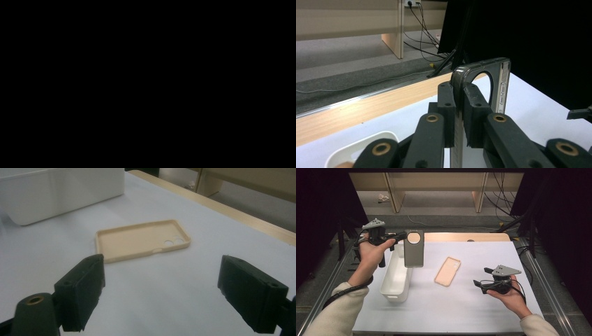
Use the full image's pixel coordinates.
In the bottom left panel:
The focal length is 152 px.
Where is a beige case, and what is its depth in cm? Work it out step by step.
Location: (143, 239)
Opposite edges: (96, 248), (185, 233)
Apparent span = sqrt((185 - 96)^2 + (248 - 233)^2) = 90 px
Actual span: about 16.9 cm
Depth = focal length * actual span / apparent span = 152 * 16.9 / 90 = 28.5 cm
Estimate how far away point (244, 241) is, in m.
0.29
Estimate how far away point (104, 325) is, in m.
0.18
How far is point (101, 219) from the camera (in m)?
0.33
